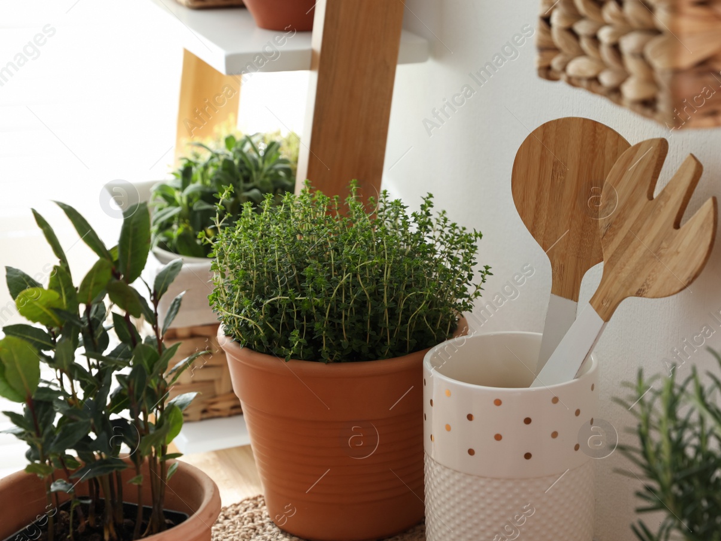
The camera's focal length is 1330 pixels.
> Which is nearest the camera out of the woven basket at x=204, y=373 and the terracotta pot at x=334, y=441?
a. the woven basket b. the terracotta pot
b.
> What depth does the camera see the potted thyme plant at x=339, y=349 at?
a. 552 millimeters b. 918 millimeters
b.
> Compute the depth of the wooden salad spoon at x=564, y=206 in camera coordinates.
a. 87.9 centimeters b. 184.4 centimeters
a.
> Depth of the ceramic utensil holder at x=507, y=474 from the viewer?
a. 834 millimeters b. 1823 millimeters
a.
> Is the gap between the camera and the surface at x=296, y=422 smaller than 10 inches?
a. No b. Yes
a.
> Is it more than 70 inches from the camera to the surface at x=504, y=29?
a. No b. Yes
a.
